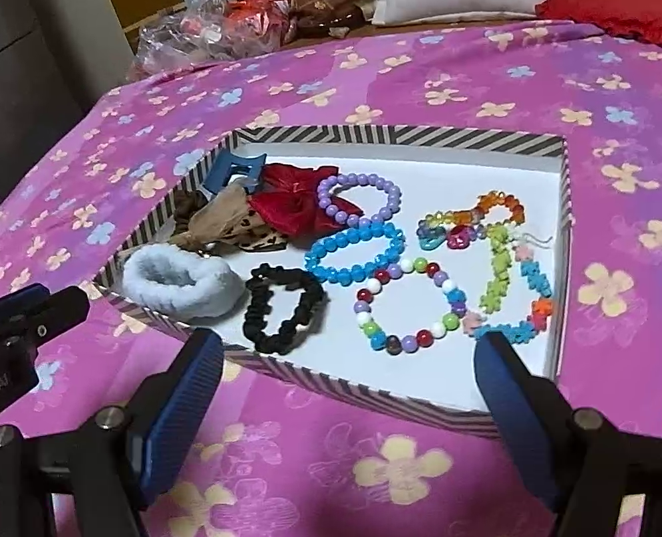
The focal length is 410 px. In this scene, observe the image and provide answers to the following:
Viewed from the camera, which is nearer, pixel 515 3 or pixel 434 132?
pixel 434 132

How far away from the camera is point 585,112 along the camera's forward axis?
33.7cm

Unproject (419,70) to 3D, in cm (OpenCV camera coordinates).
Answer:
(10.9, -24.2, 45.1)

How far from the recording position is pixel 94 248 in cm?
40.0

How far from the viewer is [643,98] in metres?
0.329

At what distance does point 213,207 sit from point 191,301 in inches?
3.34

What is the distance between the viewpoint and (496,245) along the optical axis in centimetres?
25.2

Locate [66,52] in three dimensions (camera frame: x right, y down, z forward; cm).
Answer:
(-120.6, -92.5, 134.9)

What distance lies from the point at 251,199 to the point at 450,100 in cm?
26.8

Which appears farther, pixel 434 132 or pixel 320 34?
pixel 320 34

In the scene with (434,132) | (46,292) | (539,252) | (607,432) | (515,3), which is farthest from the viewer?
(515,3)

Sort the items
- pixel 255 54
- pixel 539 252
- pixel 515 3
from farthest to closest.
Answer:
1. pixel 255 54
2. pixel 515 3
3. pixel 539 252

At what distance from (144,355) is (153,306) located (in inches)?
2.01

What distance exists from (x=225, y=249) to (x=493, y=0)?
773 mm

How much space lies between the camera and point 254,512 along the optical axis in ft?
0.605

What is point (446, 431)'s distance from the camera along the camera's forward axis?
0.623 feet

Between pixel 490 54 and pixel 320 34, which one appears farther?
pixel 320 34

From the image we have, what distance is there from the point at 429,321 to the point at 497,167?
157 mm

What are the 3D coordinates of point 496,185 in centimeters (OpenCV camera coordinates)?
(13.0, -6.3, 29.7)

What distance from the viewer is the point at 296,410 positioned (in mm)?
222

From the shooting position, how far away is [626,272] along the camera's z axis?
0.213 meters

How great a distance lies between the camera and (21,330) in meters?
0.130

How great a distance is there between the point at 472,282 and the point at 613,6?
2.083ft
